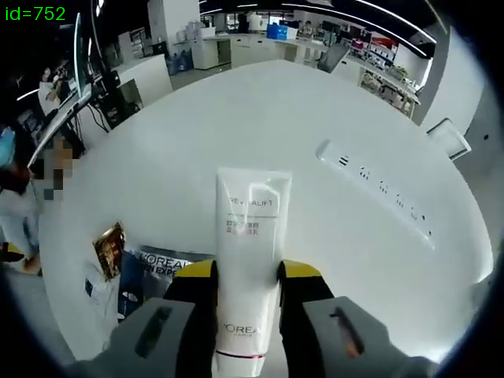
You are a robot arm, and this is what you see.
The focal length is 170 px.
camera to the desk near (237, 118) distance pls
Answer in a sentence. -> From where the picture was taken, the desk near (237, 118) is about 11.6 inches away.
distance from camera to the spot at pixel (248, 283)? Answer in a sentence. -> Looking through the camera, the spot at pixel (248, 283) is about 3.8 inches away.
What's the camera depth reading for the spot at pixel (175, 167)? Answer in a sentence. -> Seen from the camera, the spot at pixel (175, 167) lies at a depth of 8.9 inches.
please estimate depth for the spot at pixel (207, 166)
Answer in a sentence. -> The range from the camera to the spot at pixel (207, 166) is 8.9 inches.
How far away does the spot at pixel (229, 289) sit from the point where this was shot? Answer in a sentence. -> From the viewpoint of this photo, the spot at pixel (229, 289) is 3.8 inches away.
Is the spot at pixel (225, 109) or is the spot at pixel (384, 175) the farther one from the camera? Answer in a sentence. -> Checking the spot at pixel (225, 109) against the spot at pixel (384, 175), the farther from the camera turns out to be the spot at pixel (225, 109).
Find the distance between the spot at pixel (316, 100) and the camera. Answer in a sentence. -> The distance between the lens and the spot at pixel (316, 100) is 14.0 inches.
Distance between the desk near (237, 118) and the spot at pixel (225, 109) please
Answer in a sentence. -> The distance of the desk near (237, 118) from the spot at pixel (225, 109) is about 1.8 inches.
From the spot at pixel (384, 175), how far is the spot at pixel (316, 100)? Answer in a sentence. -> distance from the spot at pixel (384, 175) to the spot at pixel (316, 100) is roughly 9.9 inches
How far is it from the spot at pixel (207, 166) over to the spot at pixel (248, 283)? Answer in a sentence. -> The direct distance between the spot at pixel (207, 166) and the spot at pixel (248, 283) works out to 6.7 inches.
